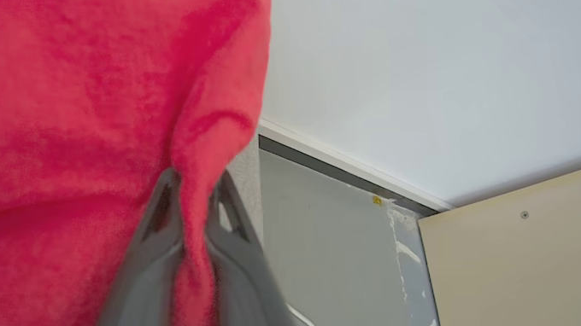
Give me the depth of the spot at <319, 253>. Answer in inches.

Approx. 30.5 in.

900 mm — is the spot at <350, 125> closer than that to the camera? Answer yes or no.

Yes.

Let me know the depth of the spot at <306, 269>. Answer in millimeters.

Approx. 736 mm.

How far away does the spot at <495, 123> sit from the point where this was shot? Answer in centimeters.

Approx. 72.7 cm.

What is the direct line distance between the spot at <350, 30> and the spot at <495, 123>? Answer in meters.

Approx. 0.331 m.

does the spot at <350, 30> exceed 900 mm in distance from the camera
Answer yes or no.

No.

